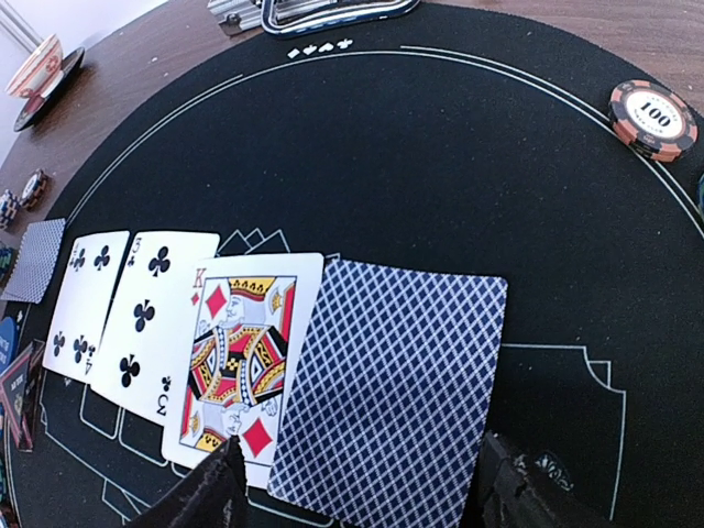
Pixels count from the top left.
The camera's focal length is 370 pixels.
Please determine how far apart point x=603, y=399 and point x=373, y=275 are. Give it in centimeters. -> The real-world distance between point x=603, y=399 and point x=373, y=275 is approximately 8.5 centimeters.
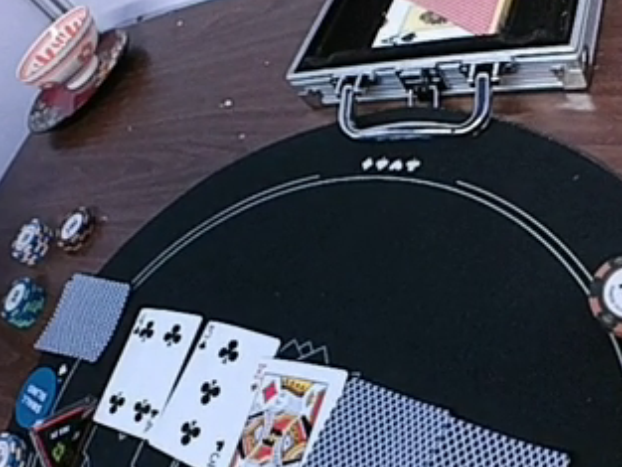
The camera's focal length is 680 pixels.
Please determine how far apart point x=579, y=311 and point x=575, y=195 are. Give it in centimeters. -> The real-world distance between point x=579, y=311 and point x=575, y=195 is approximately 6.6 centimeters.
